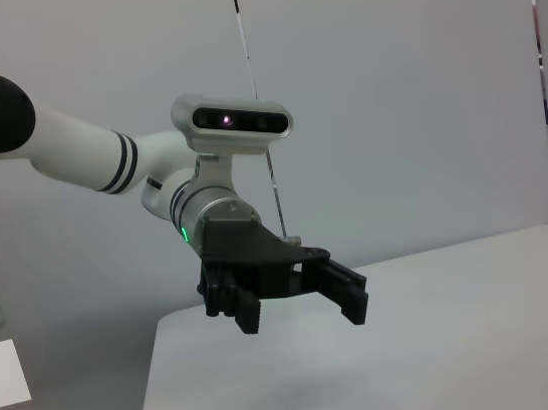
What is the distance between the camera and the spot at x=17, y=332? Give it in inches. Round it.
about 35 in

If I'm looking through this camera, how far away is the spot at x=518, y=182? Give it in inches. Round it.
about 35 in

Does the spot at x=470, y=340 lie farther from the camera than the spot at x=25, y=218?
no

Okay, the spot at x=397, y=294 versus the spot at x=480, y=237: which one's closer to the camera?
the spot at x=397, y=294

